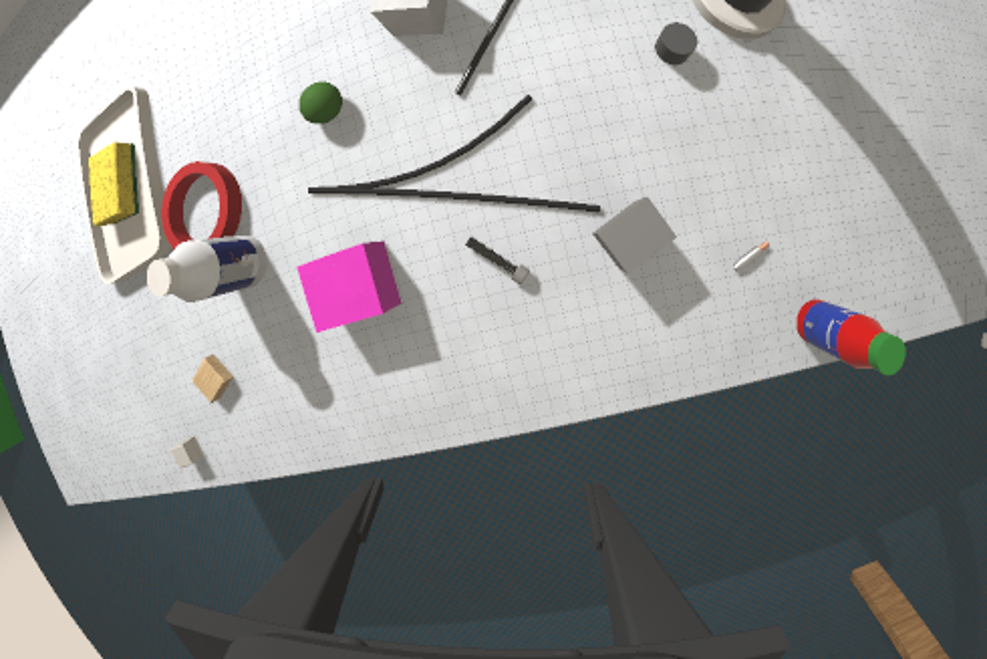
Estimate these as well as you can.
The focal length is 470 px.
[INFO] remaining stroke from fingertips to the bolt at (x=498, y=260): 29 cm
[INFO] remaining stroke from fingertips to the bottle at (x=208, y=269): 23 cm
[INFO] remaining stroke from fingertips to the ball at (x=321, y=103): 29 cm
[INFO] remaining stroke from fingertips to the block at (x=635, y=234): 24 cm
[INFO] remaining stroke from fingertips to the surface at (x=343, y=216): 32 cm
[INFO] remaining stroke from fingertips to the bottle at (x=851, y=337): 18 cm
